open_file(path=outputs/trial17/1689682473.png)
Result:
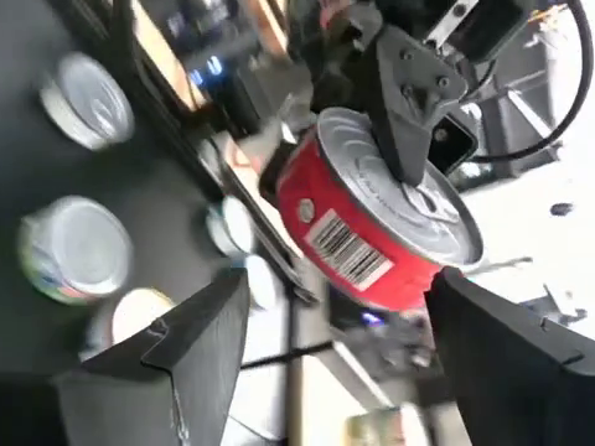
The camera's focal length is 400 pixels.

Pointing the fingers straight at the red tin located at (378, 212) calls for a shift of 13mm right and 10mm up.
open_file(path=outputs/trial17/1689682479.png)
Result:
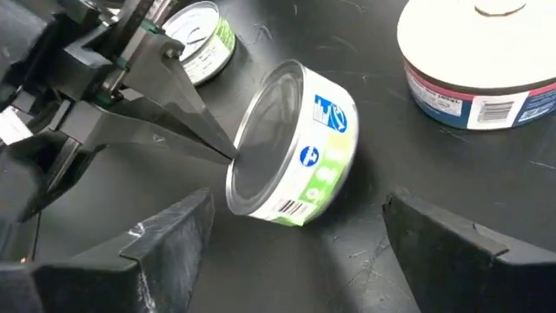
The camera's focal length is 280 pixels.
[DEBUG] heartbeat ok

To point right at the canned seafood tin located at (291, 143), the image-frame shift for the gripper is up.
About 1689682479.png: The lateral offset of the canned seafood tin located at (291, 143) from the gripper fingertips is 4mm left.
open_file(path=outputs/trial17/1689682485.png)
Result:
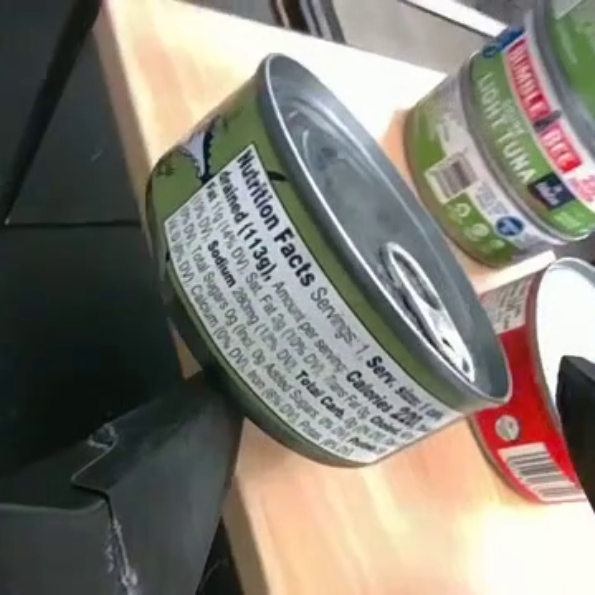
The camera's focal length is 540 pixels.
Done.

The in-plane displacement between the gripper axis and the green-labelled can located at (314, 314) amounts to 18mm left and 23mm up.
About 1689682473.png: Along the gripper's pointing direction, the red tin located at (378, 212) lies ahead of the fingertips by 32mm.
